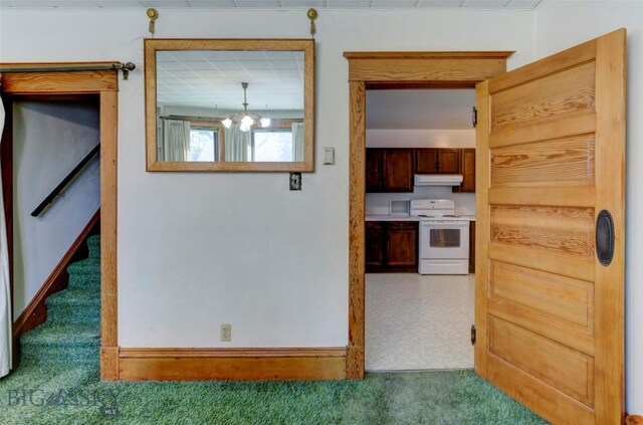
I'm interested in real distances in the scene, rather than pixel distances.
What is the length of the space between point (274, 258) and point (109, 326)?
1177 mm

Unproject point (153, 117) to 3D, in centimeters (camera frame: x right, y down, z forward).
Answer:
(-108, -61, 218)

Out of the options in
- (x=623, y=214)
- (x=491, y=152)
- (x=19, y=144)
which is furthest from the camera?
(x=19, y=144)

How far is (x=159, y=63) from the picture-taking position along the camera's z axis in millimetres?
2162

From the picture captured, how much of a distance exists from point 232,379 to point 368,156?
445 centimetres

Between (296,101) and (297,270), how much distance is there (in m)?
1.09

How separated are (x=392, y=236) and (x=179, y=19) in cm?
437

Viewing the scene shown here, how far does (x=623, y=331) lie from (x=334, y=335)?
149 cm

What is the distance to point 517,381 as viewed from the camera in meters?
2.00

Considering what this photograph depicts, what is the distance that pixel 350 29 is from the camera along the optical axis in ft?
7.14

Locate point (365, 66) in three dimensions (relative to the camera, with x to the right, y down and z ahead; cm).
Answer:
(28, -94, 218)

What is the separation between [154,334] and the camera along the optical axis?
7.35 feet

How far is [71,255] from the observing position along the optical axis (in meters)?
2.98

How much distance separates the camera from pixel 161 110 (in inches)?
86.1

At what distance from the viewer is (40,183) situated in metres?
2.72

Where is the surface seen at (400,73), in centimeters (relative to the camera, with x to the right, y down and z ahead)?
(51, -90, 219)

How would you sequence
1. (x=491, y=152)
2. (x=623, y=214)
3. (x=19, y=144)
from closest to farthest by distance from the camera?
(x=623, y=214), (x=491, y=152), (x=19, y=144)

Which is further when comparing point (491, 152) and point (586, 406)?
point (491, 152)

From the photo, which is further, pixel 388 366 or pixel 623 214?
pixel 388 366

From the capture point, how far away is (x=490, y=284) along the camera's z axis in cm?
216

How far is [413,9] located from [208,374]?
106 inches

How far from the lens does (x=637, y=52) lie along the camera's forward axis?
1.53 m

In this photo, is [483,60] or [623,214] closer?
[623,214]
